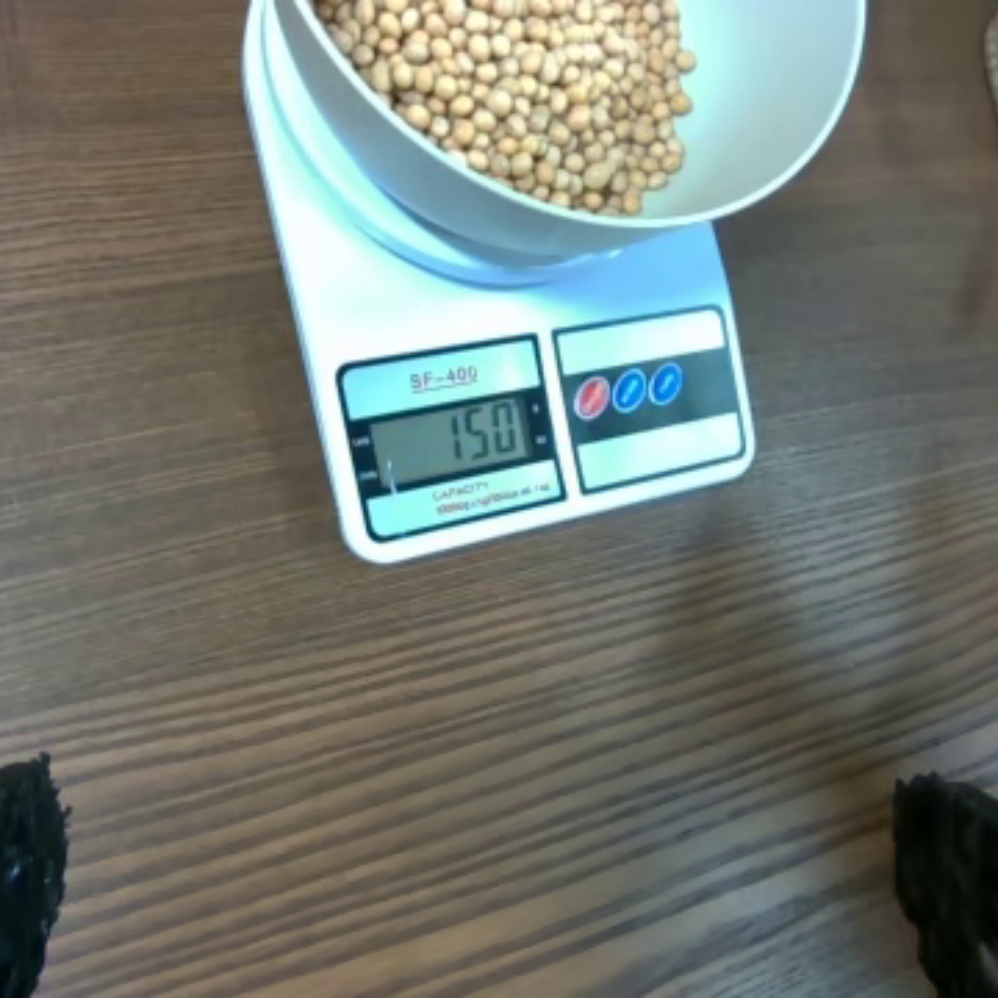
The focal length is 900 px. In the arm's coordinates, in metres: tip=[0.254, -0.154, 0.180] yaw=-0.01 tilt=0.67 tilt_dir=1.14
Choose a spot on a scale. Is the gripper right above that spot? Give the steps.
Scale: at (528, 383)
Going straight down, the gripper lands at: (307, 698)
Offset right in the picture ≈ 0.065 m
Offset up in the picture ≈ 0.101 m
Picture right, in the arm's axes = (cos(yaw), sin(yaw)) = (cos(-0.01), sin(-0.01)) = (1.000, -0.010)
Picture up, in the arm's axes = (-sin(yaw), cos(yaw)) = (0.010, 1.000)
Move = offset right × picture right + offset up × picture up = 0.065 × (1.000, -0.010) + 0.101 × (0.010, 1.000) = (0.066, 0.100) m
New position = tip + move = (0.254, -0.154) + (0.066, 0.100) = (0.320, -0.054) m
Distance to move = √(0.066² + 0.100²) = 0.120 m
Lined up (within 0.02 m)? 0.120 ≥ 0.02, so no
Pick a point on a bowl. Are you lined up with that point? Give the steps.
Bowl: at (780, 45)
Going straight down, the gripper lands at: (307, 698)
Offset right in the picture ≈ 0.126 m
Offset up in the picture ≈ 0.197 m
Picture right, in the arm's axes = (cos(yaw), sin(yaw)) = (cos(-0.01), sin(-0.01)) = (1.000, -0.010)
Picture up, in the arm's axes = (-sin(yaw), cos(yaw)) = (0.010, 1.000)
Move = offset right × picture right + offset up × picture up = 0.126 × (1.000, -0.010) + 0.197 × (0.010, 1.000) = (0.128, 0.196) m
New position = tip + move = (0.254, -0.154) + (0.128, 0.196) = (0.382, 0.042) m
Distance to move = √(0.128² + 0.196²) = 0.234 m
Lined up (within 0.02 m)? 0.234 ≥ 0.02, so no
